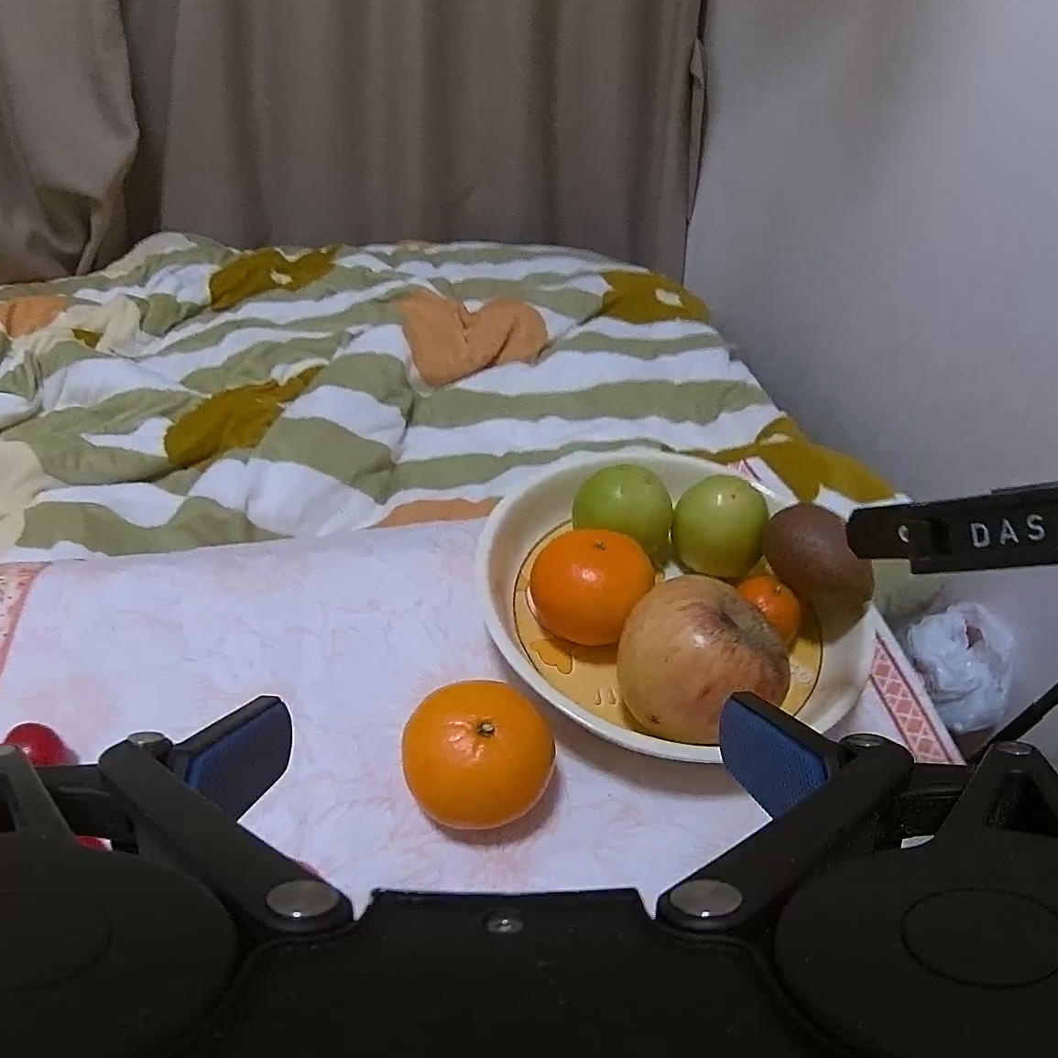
Poking the white plastic bag at (959,663) so it moves away from the image's vertical centre line: left or right side?
1. right
2. left
Answer: 2. left
Moving the cloth at (230,624) the greatest distance sideways to touch a side border, which border, left or right, would it touch?
1. left
2. right
Answer: 2. right
